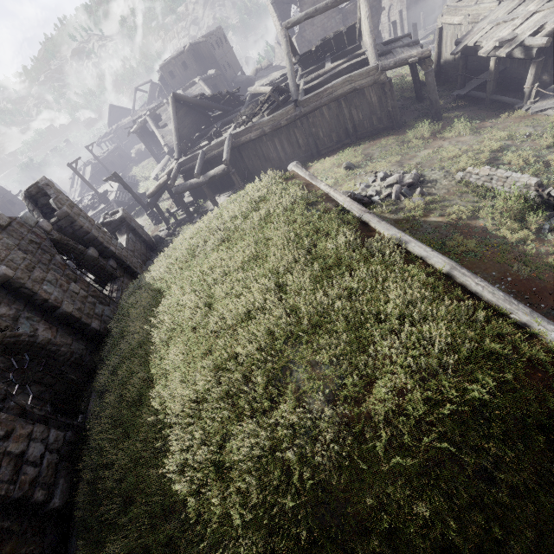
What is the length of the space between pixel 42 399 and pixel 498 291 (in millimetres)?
9376

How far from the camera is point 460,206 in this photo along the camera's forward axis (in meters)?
9.24

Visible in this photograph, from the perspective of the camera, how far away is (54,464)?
17.6 feet

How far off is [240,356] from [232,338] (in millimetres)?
440

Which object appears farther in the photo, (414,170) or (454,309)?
(414,170)

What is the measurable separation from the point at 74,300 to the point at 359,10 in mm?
21865

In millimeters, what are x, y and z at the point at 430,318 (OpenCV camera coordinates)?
(1842, 493, 3320)

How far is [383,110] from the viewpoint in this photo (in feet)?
51.6

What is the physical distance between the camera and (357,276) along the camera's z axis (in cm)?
427

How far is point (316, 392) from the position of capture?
338 centimetres

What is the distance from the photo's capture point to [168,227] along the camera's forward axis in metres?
21.0

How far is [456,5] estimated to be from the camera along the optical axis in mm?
17391

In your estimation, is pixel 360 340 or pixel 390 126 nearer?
pixel 360 340

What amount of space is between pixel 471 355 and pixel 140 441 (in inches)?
184

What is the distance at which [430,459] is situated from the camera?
9.38ft

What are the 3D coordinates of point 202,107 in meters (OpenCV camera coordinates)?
(-6.25, -14.30, 23.41)

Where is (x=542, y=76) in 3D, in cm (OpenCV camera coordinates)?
(1384, -1045, 1445)

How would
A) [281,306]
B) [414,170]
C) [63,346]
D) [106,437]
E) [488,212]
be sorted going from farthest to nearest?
1. [414,170]
2. [488,212]
3. [63,346]
4. [106,437]
5. [281,306]

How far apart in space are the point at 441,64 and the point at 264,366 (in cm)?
2644

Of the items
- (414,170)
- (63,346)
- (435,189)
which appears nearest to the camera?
(63,346)

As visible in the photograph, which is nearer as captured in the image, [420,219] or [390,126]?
[420,219]

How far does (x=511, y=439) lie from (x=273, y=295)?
318 cm

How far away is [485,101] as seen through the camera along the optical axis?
615 inches
